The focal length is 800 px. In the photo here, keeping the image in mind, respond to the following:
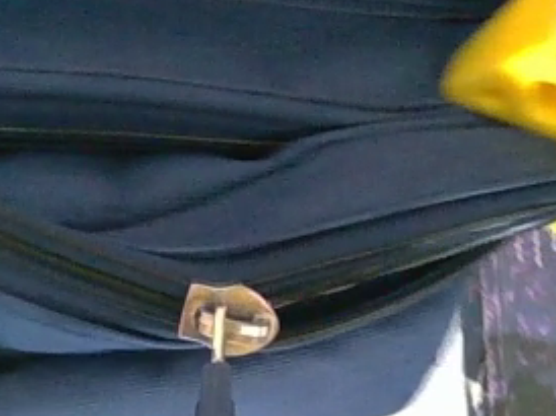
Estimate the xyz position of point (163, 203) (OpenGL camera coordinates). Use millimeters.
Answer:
(-25, 1, -170)

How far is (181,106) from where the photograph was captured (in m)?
0.179

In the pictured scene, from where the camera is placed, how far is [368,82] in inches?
7.80

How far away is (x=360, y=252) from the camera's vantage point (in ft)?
0.445

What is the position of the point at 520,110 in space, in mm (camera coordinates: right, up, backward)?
(48, 19, -164)

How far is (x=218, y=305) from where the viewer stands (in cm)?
11.4

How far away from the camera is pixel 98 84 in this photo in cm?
17.2

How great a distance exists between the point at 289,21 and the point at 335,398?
3.67 inches

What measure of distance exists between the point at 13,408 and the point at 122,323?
3.6cm

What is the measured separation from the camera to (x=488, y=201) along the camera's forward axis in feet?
0.489

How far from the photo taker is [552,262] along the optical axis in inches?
11.19

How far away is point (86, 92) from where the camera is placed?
0.171m

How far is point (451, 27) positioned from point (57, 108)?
0.345 feet

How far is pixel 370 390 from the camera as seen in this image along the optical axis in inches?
6.35

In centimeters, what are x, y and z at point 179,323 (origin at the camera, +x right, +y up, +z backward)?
(-1.5, -1.7, -11.7)
